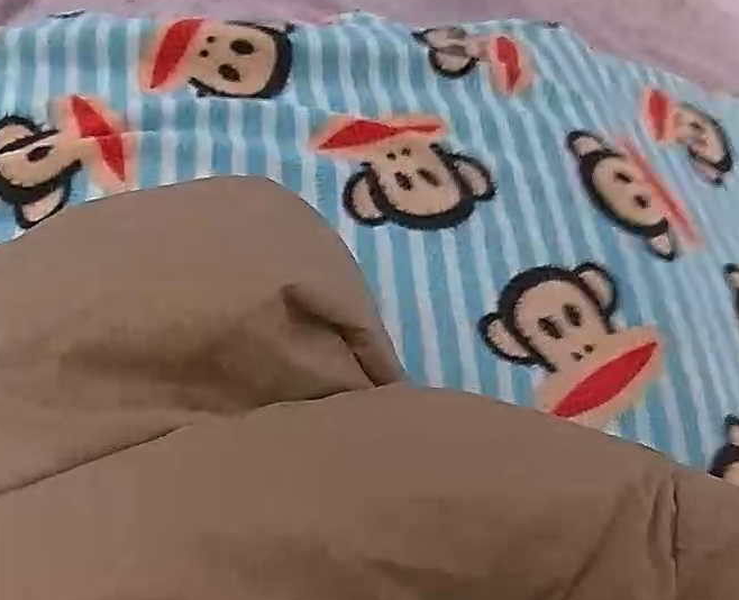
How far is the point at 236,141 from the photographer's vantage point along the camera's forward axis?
310mm

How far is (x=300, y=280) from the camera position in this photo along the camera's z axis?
138 millimetres

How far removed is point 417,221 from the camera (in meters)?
0.310

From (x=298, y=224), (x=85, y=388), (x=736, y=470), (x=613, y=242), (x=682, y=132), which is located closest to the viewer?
(x=85, y=388)

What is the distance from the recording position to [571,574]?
0.351 feet

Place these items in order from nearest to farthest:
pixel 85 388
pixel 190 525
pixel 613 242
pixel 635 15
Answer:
1. pixel 190 525
2. pixel 85 388
3. pixel 613 242
4. pixel 635 15

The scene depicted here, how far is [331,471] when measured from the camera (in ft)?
0.372

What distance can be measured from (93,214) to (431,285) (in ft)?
0.547

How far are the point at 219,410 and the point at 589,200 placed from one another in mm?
265

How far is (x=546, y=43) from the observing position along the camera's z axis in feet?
1.371

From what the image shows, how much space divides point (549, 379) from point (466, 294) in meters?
0.050

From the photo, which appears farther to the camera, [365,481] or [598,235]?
[598,235]

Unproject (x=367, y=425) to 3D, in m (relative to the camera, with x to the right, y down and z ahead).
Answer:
(0.000, 0.022, 0.121)

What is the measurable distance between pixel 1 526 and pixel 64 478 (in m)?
0.017

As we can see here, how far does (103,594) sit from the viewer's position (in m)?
0.099

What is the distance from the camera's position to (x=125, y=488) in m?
0.113

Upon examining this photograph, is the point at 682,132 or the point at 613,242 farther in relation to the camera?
the point at 682,132

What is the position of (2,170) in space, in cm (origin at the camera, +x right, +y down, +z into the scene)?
(-15.4, -6.3, 27.0)

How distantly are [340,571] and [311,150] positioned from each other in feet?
0.799

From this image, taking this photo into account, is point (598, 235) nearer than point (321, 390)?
No

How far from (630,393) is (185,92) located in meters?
0.245

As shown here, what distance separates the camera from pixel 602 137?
0.373m

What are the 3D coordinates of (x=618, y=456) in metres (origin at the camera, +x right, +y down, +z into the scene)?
(0.047, 0.027, 0.122)
